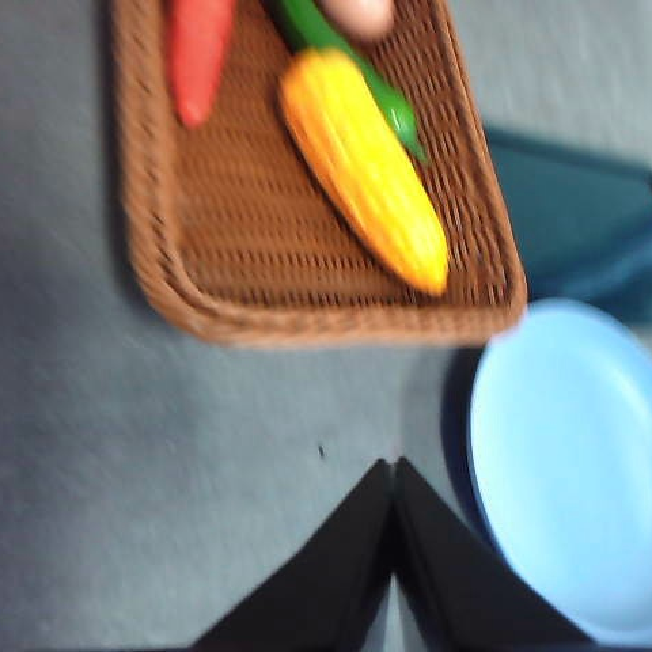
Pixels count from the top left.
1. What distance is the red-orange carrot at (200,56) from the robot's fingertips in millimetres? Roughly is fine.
Approx. 266 mm.
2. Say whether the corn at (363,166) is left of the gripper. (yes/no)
Yes.
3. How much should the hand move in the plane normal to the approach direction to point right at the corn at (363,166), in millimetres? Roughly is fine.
Left: 16 mm, up: 37 mm.
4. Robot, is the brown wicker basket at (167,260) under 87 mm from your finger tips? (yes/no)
No.
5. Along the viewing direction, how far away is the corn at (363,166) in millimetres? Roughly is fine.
Approx. 317 mm.
